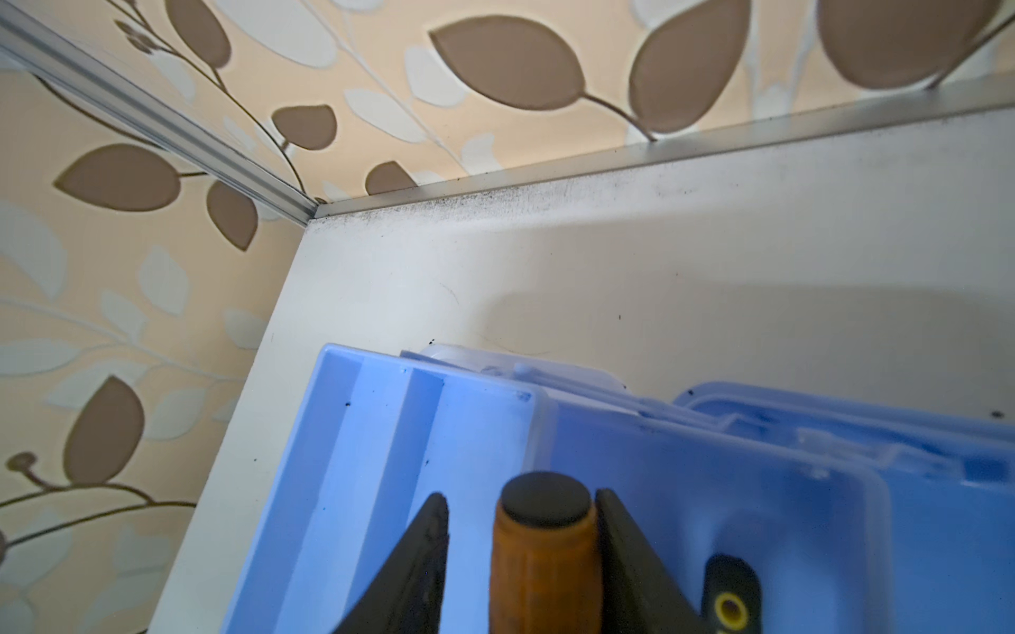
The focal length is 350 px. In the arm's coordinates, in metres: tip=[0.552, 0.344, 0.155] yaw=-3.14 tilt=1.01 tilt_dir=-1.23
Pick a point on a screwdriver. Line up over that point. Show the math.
Screwdriver: at (543, 560)
Where the gripper would land: (515, 511)
Error right in the picture ≈ 0.016 m
Error up in the picture ≈ -0.007 m
Picture right, in the arm's axes = (cos(yaw), sin(yaw)) = (cos(-3.14), sin(-3.14)) = (-1.000, -0.002)
Picture up, in the arm's axes = (-sin(yaw), cos(yaw)) = (0.002, -1.000)
Move = error right × picture right + error up × picture up = 0.016 × (-1.000, -0.002) + (-0.007) × (0.002, -1.000) = (-0.016, 0.007) m
New position = tip + move = (0.552, 0.344) + (-0.016, 0.007) = (0.536, 0.351) m
Distance to move = √((-0.016)² + 0.007²) = 0.017 m
Lined up to begin with (within 0.02 m)? 0.017 < 0.02, so yes
